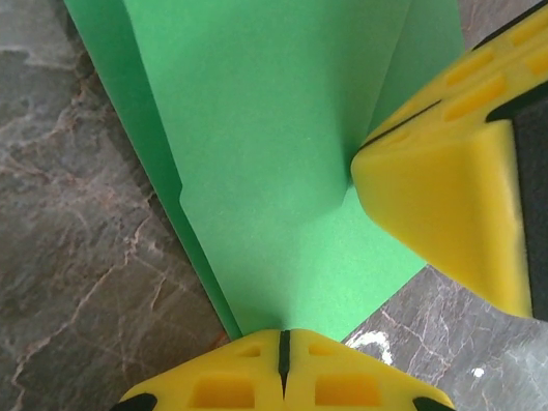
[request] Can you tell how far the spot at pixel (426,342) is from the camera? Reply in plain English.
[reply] The distance between the lens and the spot at pixel (426,342) is 5.0 inches.
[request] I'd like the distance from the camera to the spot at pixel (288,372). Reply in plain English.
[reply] The distance between the camera and the spot at pixel (288,372) comes out to 2.8 inches.
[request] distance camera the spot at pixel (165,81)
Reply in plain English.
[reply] The spot at pixel (165,81) appears at a camera distance of 2.7 inches.
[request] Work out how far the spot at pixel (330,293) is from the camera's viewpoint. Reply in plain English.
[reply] The distance between the camera and the spot at pixel (330,293) comes out to 3.8 inches.
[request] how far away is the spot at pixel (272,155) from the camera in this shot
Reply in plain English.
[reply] From the lens, the spot at pixel (272,155) is about 3.2 inches away.
